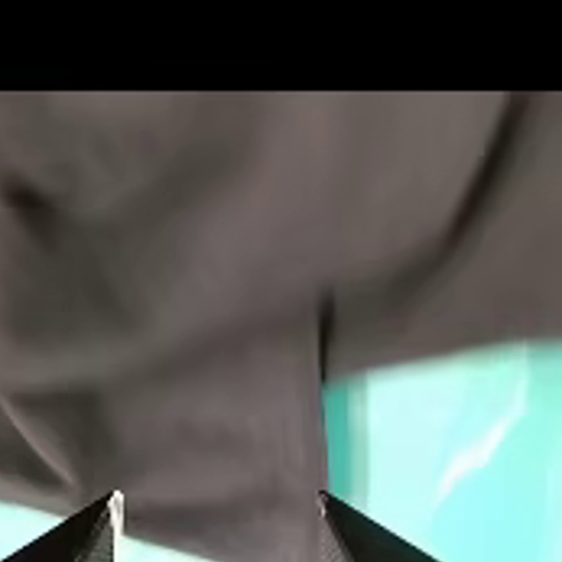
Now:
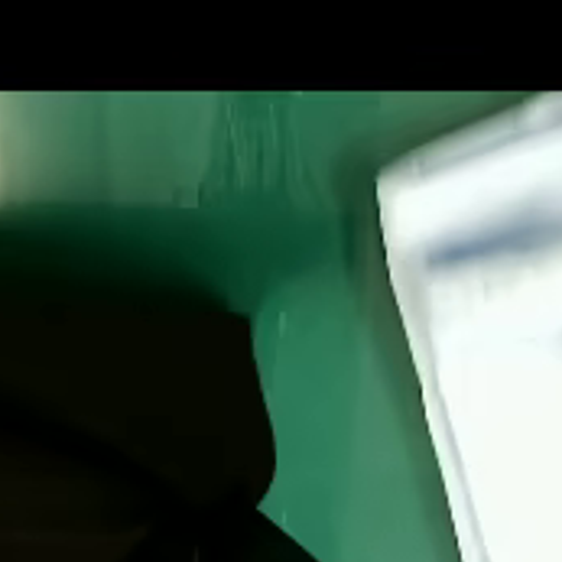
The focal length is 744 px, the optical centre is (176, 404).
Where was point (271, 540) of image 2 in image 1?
on the gripper
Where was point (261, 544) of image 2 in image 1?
on the gripper
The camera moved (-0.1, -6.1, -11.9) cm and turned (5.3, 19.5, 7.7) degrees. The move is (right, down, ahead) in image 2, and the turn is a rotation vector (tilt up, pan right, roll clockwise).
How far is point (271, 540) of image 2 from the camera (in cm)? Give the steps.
Same point in image 1: it moves with the camera, so can't triangulate
Depth ≈ 14.0 cm
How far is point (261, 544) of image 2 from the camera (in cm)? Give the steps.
Same point in image 1: it moves with the camera, so can't triangulate
Depth ≈ 13.8 cm
